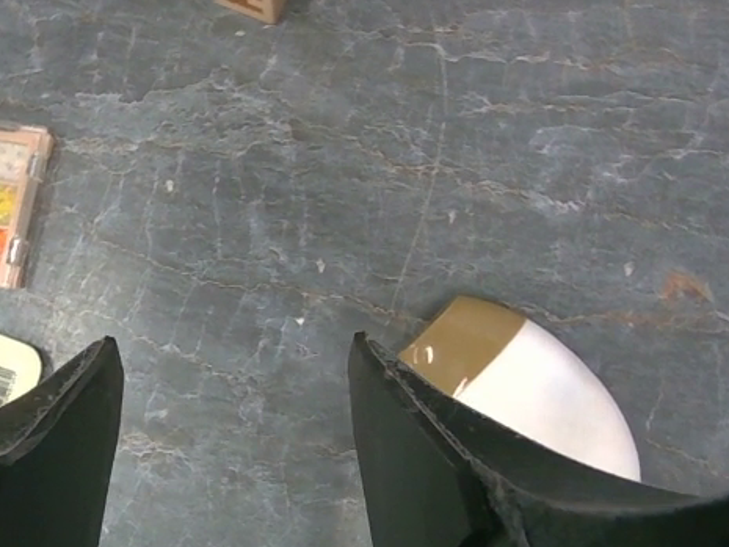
Q1. More than 46 centimetres between the camera and the point at (535, 416)? Reply YES or NO.
A1. NO

Q2. Estimate the true distance between the point at (519, 408) and the point at (127, 508). [cm] Spell it out.
A2. Sixteen centimetres

Q3. Is the point at (127, 508) nearer the camera than the point at (560, 79), or is it the reverse?
A3. The point at (127, 508)

Q4. Check: the point at (698, 466) nearer than 51 centimetres to camera? Reply YES or NO.
A4. YES

Q5. Say the depth of the point at (478, 378). [cm] Spell it out.
A5. Twenty-six centimetres

Q6. Which is farther away in this picture, the point at (519, 408) or the point at (391, 420)?
A6. The point at (519, 408)

